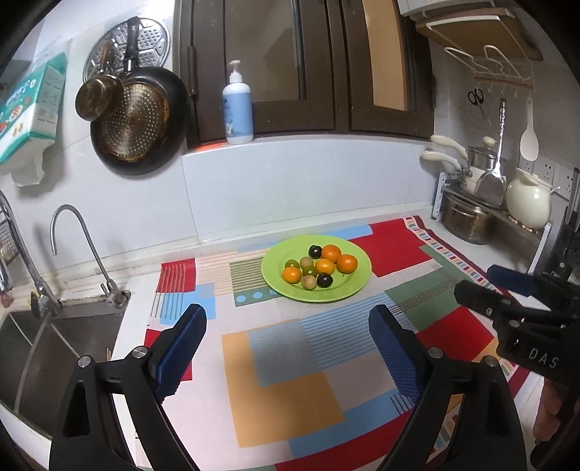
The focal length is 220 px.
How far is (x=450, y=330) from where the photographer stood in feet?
0.92

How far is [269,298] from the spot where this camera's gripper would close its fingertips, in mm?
267

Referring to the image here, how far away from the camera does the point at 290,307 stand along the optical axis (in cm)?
36.8

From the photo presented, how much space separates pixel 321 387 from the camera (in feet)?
0.79

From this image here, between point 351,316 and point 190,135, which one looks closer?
point 351,316

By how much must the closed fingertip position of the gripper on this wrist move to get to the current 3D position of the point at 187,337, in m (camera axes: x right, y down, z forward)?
(-0.044, 0.006, -0.045)

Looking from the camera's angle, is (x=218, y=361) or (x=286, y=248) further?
(x=286, y=248)

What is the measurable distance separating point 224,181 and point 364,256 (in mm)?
333

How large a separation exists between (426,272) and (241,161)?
1.513ft

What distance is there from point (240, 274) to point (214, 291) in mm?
69

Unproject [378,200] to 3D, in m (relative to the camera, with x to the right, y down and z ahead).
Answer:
(0.253, -0.125, 0.572)

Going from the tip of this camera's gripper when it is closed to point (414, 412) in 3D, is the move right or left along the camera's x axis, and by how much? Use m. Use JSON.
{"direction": "right", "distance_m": 0.037}

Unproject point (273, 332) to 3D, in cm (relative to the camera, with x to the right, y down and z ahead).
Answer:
(-2.2, 13.2, 32.3)

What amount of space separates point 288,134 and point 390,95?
353 millimetres

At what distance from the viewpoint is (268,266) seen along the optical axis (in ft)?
1.45

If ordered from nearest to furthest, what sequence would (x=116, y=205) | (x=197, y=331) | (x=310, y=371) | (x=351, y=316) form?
(x=197, y=331)
(x=310, y=371)
(x=351, y=316)
(x=116, y=205)

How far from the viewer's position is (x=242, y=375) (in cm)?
25.8

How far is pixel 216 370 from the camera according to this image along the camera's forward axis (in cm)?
26.4

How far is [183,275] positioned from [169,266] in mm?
48

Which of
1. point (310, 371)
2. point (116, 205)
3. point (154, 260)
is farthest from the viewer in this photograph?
point (154, 260)

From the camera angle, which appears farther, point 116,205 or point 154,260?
point 154,260

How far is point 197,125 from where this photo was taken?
16.53 inches

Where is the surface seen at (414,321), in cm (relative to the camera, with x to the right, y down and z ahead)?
(21.0, 12.5, 31.2)

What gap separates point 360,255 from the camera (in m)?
0.45

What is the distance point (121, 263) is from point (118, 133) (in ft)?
1.01

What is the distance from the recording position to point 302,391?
0.773 feet

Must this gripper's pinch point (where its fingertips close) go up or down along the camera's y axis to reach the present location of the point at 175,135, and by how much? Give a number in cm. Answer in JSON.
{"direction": "up", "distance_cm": 24.1}
